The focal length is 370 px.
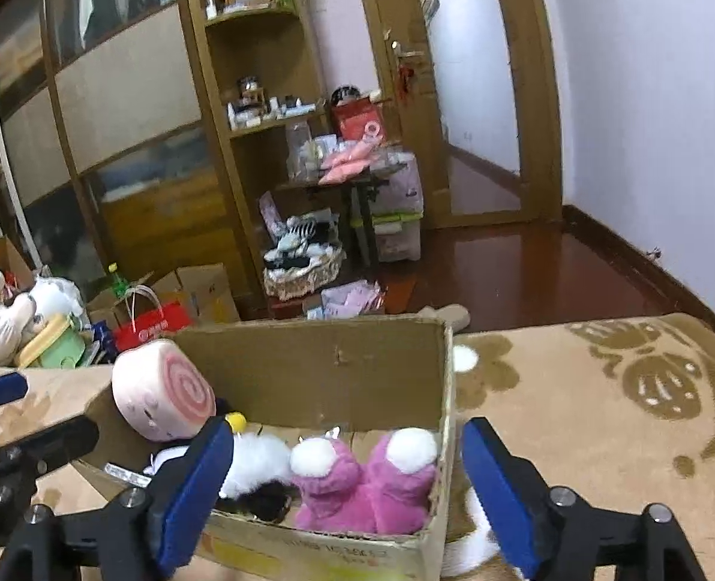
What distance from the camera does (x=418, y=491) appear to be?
5.22 inches

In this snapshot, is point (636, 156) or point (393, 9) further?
point (393, 9)

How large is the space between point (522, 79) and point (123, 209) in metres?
1.943

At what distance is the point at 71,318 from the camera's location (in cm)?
77.0

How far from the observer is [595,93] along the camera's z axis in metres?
1.261

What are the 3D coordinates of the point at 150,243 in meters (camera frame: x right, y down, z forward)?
(-0.866, -0.214, 1.383)

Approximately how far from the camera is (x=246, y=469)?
8.60 inches

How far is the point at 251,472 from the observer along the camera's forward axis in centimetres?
21.7

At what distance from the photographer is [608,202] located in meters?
1.410

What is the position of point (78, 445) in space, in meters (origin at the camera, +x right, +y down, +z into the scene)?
(-0.124, 0.065, 0.119)

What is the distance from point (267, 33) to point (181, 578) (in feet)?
5.153

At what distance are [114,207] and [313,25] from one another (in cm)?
122.1

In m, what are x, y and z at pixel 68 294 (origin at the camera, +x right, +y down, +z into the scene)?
(-0.899, -0.011, 0.897)

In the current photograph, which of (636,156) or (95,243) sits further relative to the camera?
(95,243)

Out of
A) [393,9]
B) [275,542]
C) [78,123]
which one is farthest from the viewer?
[393,9]

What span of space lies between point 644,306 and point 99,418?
60.76 inches

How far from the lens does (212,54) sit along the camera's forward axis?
1.002 metres

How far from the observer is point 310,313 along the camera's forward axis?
114.4cm

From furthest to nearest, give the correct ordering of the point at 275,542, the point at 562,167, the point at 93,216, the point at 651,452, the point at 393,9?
the point at 562,167 → the point at 393,9 → the point at 93,216 → the point at 651,452 → the point at 275,542

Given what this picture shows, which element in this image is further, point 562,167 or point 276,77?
point 562,167

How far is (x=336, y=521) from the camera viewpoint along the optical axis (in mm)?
135

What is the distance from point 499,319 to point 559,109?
4.079 ft

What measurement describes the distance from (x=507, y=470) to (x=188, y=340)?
0.269 metres
